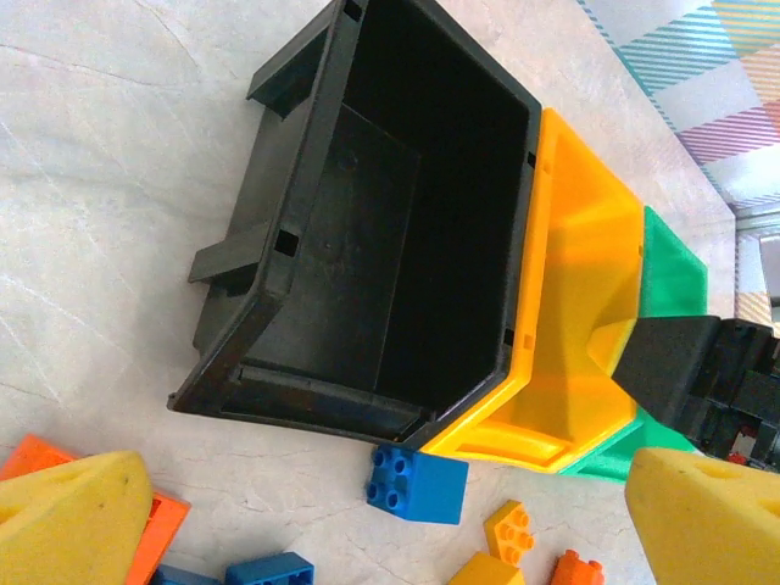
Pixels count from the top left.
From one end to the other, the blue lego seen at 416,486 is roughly 4.9 centimetres.
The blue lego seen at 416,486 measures 3.1 centimetres across.
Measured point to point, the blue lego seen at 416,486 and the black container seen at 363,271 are 11.2 centimetres apart.
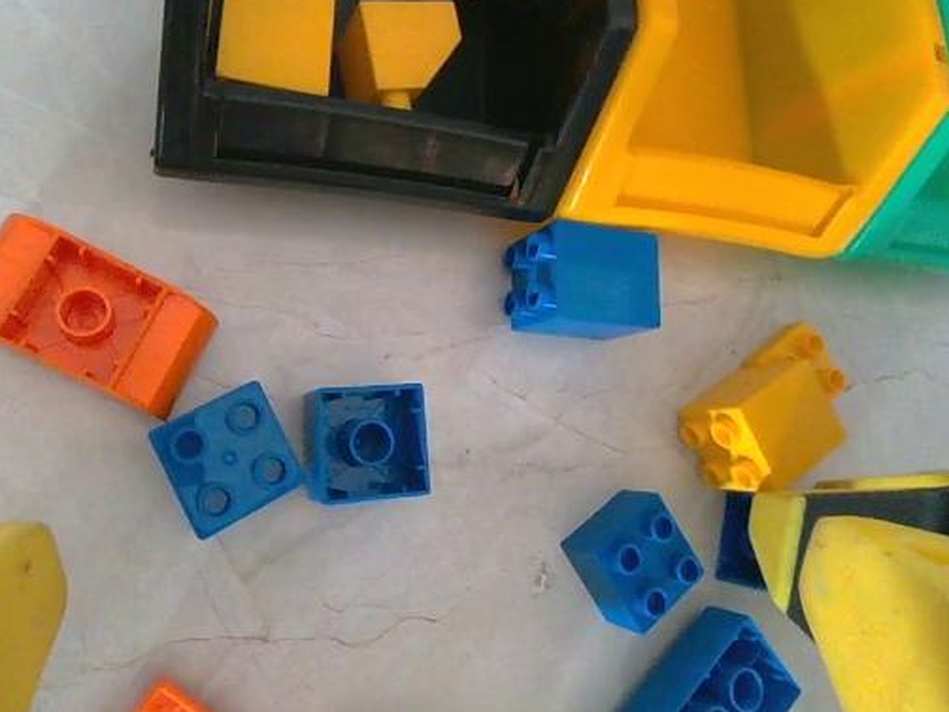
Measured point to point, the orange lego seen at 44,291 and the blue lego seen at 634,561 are 18.7 centimetres apart.
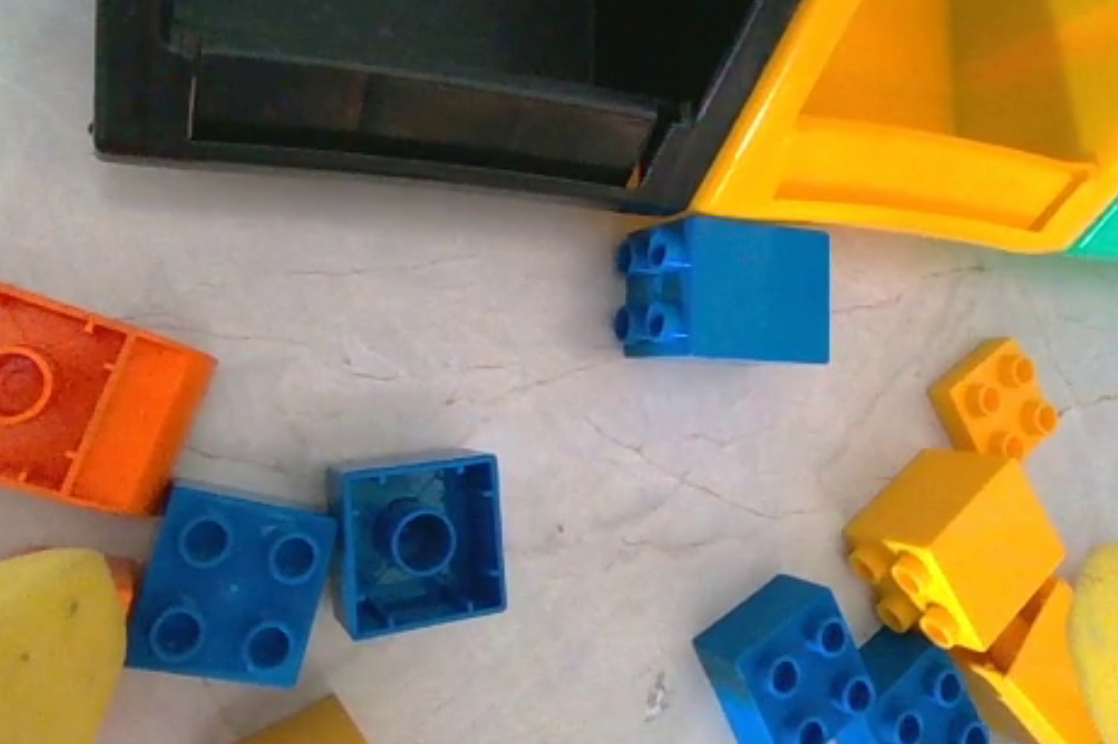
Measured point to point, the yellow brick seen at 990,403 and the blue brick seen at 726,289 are 10.7 centimetres apart.
